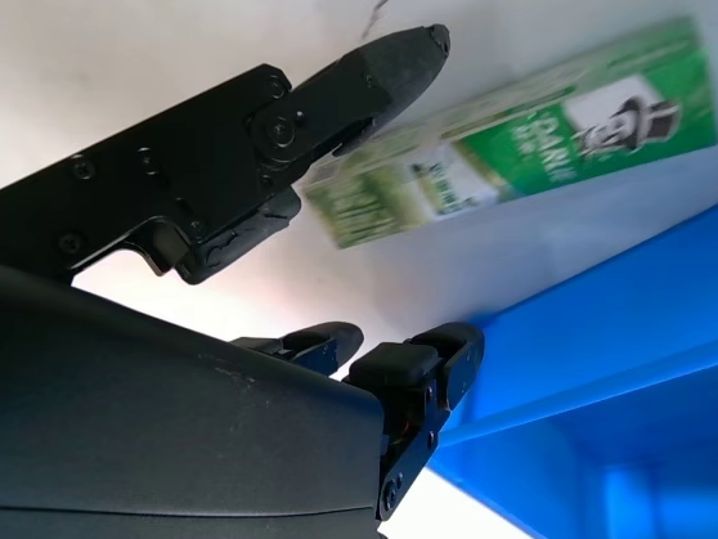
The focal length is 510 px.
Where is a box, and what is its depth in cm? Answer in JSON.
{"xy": [631, 104], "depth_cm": 15.2}
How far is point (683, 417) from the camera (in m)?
0.247
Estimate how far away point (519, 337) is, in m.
0.219
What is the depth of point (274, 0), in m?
0.184
